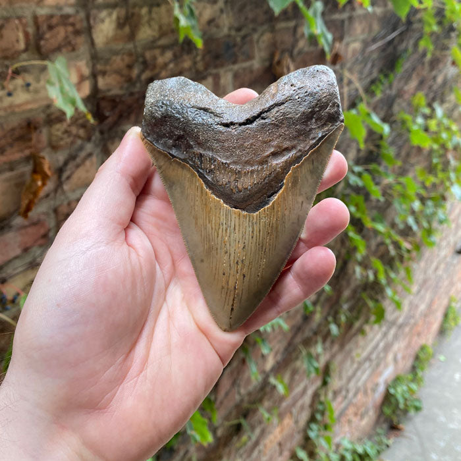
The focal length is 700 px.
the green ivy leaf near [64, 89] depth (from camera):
80cm
